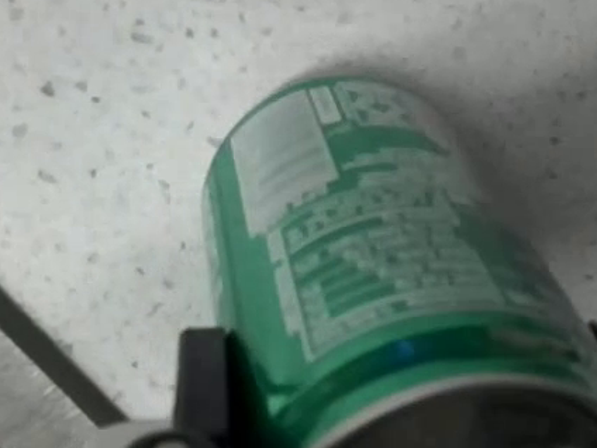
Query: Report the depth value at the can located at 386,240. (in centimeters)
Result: approximately 15.8 centimeters
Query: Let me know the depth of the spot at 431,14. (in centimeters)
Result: approximately 22.3 centimeters
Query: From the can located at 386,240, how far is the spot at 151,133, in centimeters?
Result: approximately 8.3 centimeters
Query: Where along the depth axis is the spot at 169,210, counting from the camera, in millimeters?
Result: approximately 234 millimeters
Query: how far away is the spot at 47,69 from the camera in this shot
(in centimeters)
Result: approximately 21.3 centimeters
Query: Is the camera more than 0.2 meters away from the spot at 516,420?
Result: no
